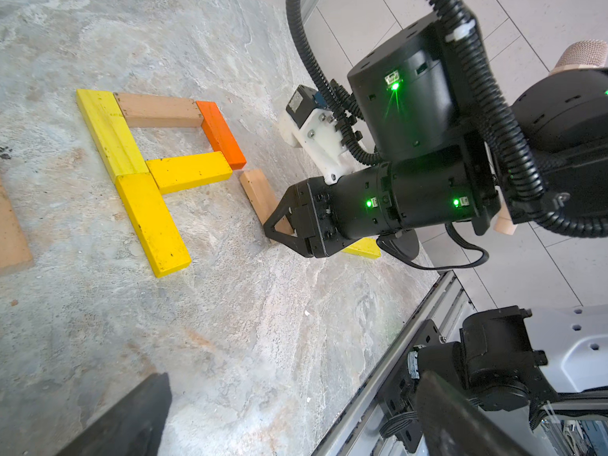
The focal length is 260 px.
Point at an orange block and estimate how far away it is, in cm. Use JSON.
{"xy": [215, 128], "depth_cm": 32.7}
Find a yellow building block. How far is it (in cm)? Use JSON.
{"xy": [187, 172], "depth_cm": 27.4}
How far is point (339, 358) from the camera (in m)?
0.31
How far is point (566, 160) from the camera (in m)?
0.14
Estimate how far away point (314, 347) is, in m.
0.29
